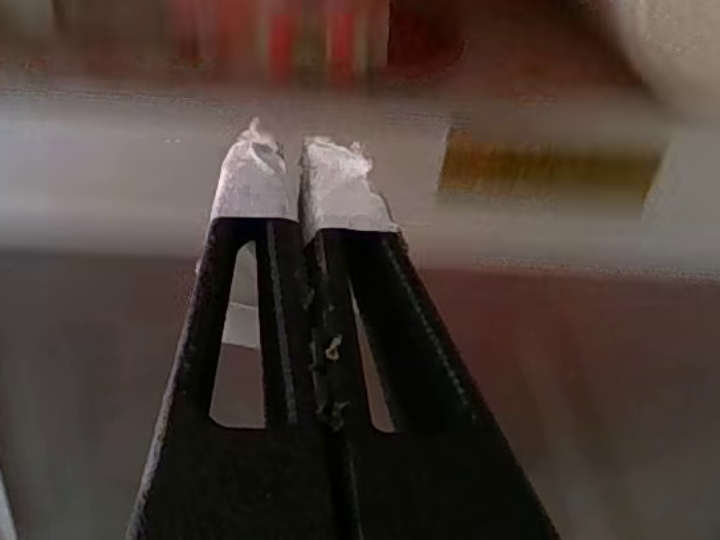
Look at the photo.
### From the camera's point of view, which is nearer: the surface at column 248, row 89 or the surface at column 719, row 458?
A) the surface at column 248, row 89
B) the surface at column 719, row 458
A) the surface at column 248, row 89

### how far away is the surface at column 126, row 132 from the camera in this shot
A) 0.18 m
B) 0.74 m
C) 0.09 m
D) 0.36 m
D) 0.36 m

### What's the z-distance of the surface at column 511, row 73 from the camera?
A) 0.63 m
B) 0.26 m
C) 0.40 m
C) 0.40 m

### From this vantage point, how far off is the surface at column 601, row 526?
A) 1.25 m
B) 0.61 m
B) 0.61 m

### Checking: how far is the surface at column 627, row 63 from my camera right now?
A) 0.09 m
B) 0.15 m
C) 0.42 m
D) 0.25 m
C) 0.42 m

### Give me the depth of the surface at column 19, row 243.
A) 0.20 m
B) 0.40 m
C) 0.10 m
D) 0.83 m
B) 0.40 m

